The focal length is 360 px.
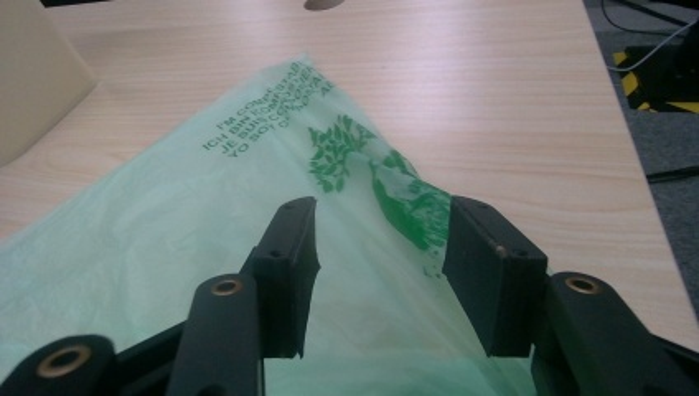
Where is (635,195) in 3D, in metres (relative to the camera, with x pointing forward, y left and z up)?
(0.177, -0.143, 0.002)

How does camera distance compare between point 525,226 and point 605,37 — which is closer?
point 525,226

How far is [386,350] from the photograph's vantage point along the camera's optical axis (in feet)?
0.49

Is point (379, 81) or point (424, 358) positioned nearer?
point (424, 358)

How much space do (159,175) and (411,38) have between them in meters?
0.23

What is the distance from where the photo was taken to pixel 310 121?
254 millimetres

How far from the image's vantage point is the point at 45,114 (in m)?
0.31

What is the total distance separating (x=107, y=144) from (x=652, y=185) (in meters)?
1.16

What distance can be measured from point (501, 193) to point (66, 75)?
0.37 meters

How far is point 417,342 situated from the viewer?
14.9cm

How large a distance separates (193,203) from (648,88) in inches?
55.27

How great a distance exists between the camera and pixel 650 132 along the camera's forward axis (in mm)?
1026

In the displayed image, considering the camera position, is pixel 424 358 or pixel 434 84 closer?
pixel 424 358

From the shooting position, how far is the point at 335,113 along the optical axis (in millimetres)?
252

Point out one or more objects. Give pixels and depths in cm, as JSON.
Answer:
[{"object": "green bag", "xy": [164, 248], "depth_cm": 20.7}]

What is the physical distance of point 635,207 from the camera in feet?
0.57

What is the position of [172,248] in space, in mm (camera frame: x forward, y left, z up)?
(207, 102, -28)

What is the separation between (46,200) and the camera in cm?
26.2
